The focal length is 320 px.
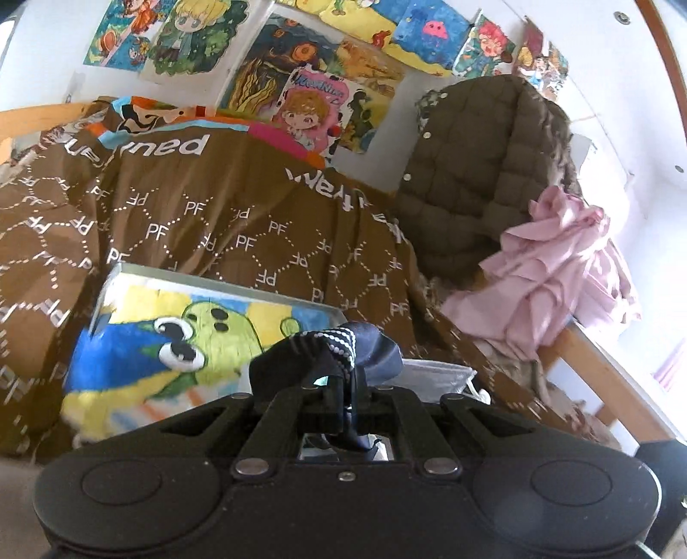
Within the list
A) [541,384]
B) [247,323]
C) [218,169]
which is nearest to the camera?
[247,323]

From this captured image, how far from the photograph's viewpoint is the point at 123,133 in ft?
1.812

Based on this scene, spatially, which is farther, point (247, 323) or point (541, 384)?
point (541, 384)

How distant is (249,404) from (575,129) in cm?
196.1

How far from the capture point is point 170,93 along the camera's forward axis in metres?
0.744

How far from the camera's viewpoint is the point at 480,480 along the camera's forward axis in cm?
5.2

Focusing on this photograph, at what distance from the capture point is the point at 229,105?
2.738 ft

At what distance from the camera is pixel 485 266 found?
26.56 inches

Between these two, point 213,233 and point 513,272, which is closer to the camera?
point 213,233

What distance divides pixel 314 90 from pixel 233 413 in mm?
1067

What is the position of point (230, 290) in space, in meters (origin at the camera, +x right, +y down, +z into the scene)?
(-0.166, -0.009, 0.436)

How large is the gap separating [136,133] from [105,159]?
194 millimetres

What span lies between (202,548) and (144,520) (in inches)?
0.51

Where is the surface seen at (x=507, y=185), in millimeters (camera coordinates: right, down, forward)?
(395, -274, 690)

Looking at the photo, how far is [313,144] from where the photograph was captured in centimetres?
98.4

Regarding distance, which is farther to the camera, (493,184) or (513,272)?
(493,184)

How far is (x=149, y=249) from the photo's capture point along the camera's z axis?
0.400 m

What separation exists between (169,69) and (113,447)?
3.615ft

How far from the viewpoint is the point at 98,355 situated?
9.56 inches

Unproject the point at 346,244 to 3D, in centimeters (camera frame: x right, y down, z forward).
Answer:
(-0.2, -10.1, 62.5)

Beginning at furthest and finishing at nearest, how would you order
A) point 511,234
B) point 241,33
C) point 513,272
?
point 241,33 → point 511,234 → point 513,272

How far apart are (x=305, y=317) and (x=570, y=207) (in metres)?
0.612

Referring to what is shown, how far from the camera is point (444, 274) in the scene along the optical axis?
0.794 metres
